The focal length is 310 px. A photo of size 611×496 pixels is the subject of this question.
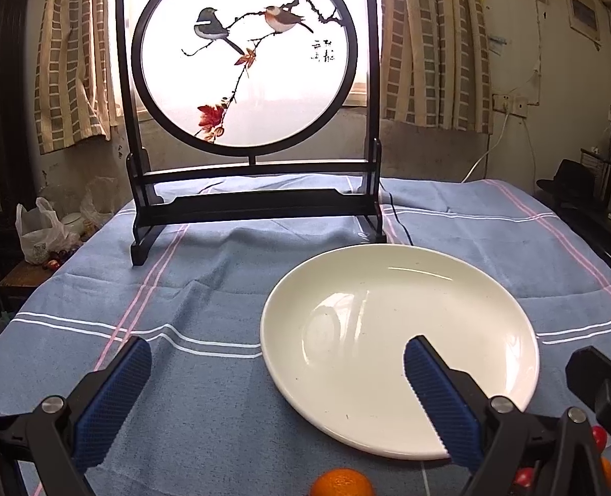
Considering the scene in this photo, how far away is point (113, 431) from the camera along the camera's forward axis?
66 millimetres

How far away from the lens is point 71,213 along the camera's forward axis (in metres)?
1.099

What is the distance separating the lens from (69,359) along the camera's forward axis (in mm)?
225

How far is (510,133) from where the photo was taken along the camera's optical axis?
40.00 inches

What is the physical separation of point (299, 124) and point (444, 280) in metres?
0.271

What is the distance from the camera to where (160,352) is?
23.9 centimetres

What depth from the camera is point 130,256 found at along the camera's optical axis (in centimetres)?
40.1

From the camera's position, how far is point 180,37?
311 mm

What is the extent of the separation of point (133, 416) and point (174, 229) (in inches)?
13.23

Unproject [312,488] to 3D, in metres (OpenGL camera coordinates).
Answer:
(0.008, -0.136, -0.138)

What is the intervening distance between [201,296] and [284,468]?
0.683 ft

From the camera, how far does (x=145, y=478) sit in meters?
0.145

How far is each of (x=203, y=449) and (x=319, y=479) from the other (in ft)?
0.289

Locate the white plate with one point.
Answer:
[398,356]

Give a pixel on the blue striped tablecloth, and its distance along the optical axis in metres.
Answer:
[191,305], 0.305 metres

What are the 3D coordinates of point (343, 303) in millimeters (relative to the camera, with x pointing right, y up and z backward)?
(40, -56, -314)

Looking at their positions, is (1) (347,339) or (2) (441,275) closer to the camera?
(1) (347,339)

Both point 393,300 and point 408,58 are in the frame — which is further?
point 408,58

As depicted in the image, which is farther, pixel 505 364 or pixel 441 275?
pixel 441 275
